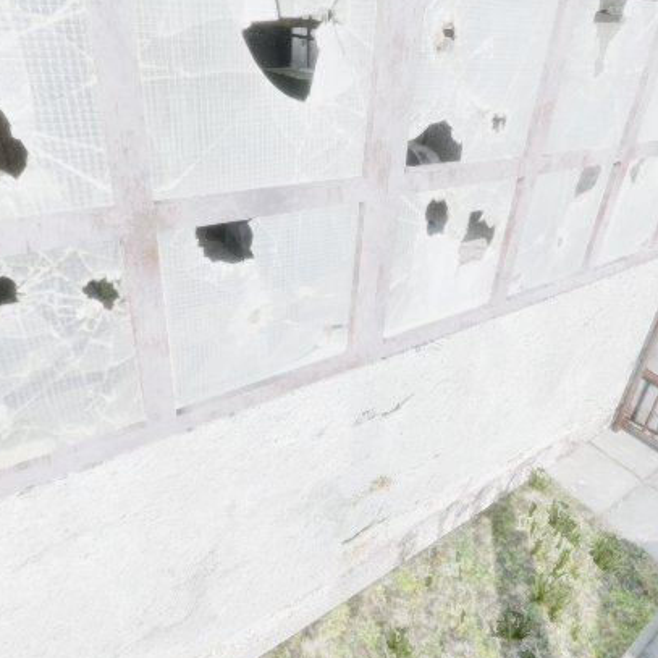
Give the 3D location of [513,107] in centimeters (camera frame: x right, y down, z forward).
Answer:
(1088, -1307, 2910)

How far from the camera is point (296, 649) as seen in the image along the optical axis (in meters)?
4.65

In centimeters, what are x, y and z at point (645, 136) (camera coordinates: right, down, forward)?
(1808, -1099, 2796)

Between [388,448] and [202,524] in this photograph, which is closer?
[202,524]

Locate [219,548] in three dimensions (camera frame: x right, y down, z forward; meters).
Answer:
(-0.72, 1.44, 3.58)

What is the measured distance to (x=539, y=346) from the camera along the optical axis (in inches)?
191

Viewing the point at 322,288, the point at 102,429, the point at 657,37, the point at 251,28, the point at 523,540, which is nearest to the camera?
the point at 102,429

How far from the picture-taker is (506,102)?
12137 millimetres

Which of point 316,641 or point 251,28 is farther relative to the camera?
point 251,28

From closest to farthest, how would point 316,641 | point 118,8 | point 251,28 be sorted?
point 118,8 → point 316,641 → point 251,28

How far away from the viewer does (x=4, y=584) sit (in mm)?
2748

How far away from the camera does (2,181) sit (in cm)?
747

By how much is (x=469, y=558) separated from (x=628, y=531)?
6.28ft

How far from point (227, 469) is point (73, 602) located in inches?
41.7

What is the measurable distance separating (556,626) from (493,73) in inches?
1127

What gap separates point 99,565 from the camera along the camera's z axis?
9.99 feet

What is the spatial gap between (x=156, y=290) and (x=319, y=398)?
138cm

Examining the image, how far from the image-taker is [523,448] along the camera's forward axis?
577cm

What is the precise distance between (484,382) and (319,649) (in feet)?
8.82

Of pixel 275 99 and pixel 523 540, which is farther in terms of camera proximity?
pixel 275 99

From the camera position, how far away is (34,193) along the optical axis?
7764 mm

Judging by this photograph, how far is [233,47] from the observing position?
63.1 ft

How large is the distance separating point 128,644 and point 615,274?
513 centimetres
